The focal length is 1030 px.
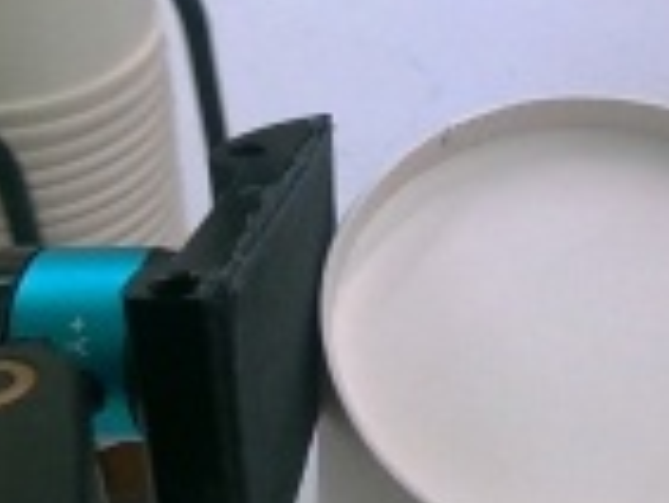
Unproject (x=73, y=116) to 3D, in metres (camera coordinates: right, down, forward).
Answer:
(-0.054, -0.029, 0.231)

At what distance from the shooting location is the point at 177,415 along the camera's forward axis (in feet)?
0.262

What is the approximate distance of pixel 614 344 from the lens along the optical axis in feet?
0.267

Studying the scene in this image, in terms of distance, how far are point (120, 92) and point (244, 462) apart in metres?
0.171

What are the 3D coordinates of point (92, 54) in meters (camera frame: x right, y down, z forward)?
(-0.050, -0.042, 0.229)

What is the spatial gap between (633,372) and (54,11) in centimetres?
17.0

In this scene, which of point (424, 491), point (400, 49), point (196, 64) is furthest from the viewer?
point (400, 49)

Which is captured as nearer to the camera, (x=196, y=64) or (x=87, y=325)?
(x=87, y=325)

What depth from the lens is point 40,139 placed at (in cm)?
22.9

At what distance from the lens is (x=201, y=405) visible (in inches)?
3.10

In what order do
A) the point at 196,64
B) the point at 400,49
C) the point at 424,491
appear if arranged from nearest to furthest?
the point at 424,491 < the point at 196,64 < the point at 400,49

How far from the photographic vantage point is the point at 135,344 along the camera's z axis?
0.260ft

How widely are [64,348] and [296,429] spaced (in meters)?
0.020

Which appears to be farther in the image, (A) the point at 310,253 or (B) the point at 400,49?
(B) the point at 400,49

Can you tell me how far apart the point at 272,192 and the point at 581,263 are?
27mm

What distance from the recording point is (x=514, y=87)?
1.475 ft

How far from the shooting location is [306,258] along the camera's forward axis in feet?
0.308

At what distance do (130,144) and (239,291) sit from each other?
0.574ft

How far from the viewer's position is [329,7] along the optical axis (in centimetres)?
50.9

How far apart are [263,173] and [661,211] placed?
0.036m

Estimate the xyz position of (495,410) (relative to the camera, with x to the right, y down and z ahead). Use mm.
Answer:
(13, 12, 79)

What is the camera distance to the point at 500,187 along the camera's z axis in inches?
3.56

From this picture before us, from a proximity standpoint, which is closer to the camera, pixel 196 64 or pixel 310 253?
pixel 310 253
